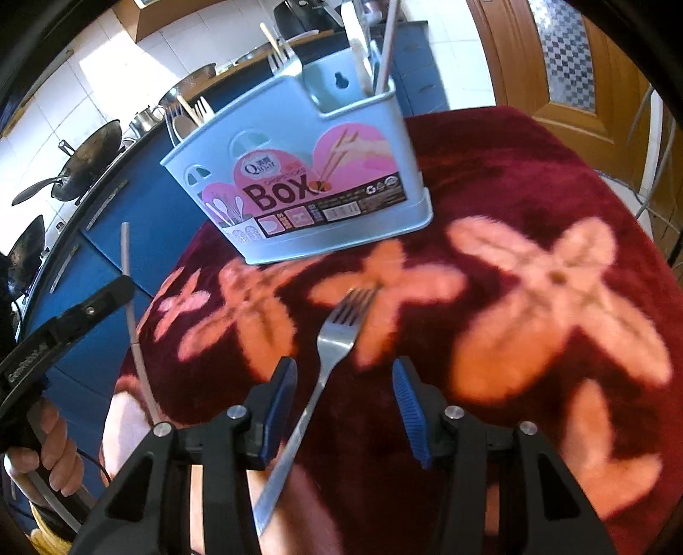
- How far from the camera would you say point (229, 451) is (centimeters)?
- The camera is 5.9 centimeters from point (229, 451).
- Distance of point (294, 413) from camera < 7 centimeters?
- No
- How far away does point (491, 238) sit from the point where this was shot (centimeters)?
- The depth is 15.9 centimeters.
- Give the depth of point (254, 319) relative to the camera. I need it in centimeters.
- Around 19.7 centimeters.
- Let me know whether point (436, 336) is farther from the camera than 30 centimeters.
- No
